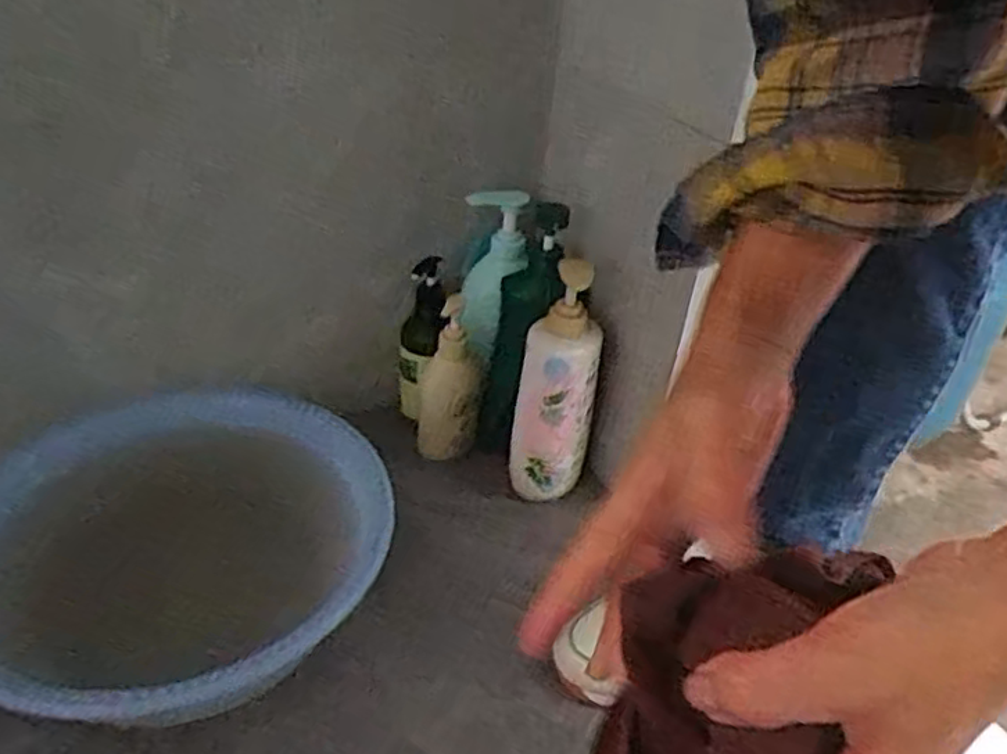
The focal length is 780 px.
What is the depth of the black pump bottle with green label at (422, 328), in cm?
85.0
